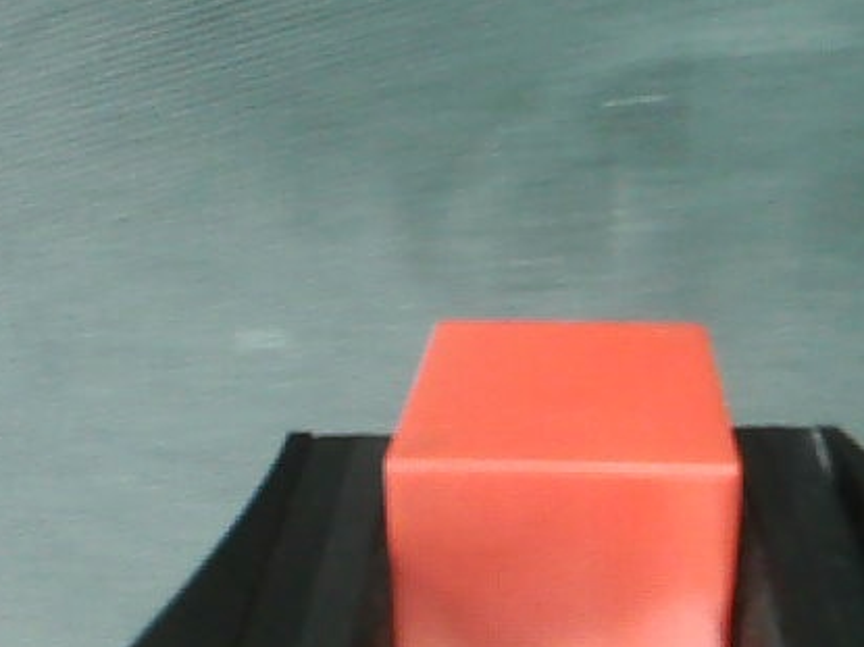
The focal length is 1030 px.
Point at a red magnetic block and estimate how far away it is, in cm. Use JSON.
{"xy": [563, 469], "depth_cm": 9.6}
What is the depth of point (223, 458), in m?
0.19
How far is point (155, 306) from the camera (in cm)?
17.8
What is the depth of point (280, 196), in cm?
17.2
